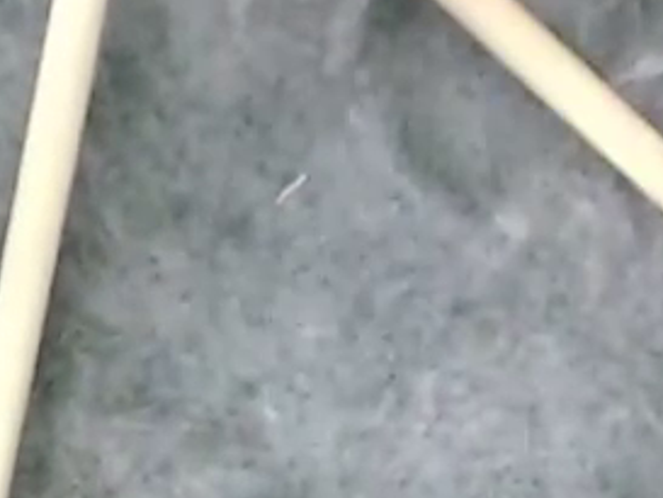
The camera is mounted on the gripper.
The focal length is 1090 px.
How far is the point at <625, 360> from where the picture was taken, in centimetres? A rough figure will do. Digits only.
13
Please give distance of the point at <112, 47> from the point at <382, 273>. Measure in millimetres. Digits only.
40
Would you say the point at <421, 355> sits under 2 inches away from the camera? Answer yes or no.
no
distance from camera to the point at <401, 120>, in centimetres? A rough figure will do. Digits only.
13
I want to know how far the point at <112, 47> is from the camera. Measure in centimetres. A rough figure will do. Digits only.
13
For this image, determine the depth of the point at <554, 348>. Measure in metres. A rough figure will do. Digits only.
0.13
